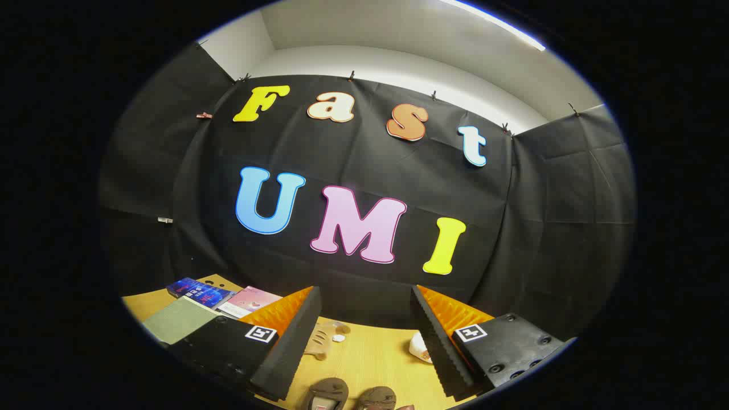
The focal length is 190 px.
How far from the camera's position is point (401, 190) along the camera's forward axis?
31.23 inches

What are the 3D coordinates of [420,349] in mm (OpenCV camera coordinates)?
(156, 479, 402)

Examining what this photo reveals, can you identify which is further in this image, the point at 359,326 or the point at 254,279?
the point at 254,279

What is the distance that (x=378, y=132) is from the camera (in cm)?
80.8

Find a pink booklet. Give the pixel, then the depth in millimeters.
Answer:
(250, 300), 483 millimeters

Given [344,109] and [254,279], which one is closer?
[254,279]

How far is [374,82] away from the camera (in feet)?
2.755

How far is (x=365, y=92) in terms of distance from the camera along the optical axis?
83.0 centimetres

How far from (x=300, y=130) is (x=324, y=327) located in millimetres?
967

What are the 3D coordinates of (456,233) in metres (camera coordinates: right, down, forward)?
(0.403, 0.110, 0.796)

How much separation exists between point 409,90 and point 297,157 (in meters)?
0.774

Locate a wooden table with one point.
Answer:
[370,359]

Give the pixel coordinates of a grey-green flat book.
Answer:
(176,320)

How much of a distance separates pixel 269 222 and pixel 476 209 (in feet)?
3.197

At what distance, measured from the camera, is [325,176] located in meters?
0.780

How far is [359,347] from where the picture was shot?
481 millimetres

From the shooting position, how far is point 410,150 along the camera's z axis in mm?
812

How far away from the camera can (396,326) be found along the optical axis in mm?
745

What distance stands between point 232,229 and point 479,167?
4.262ft
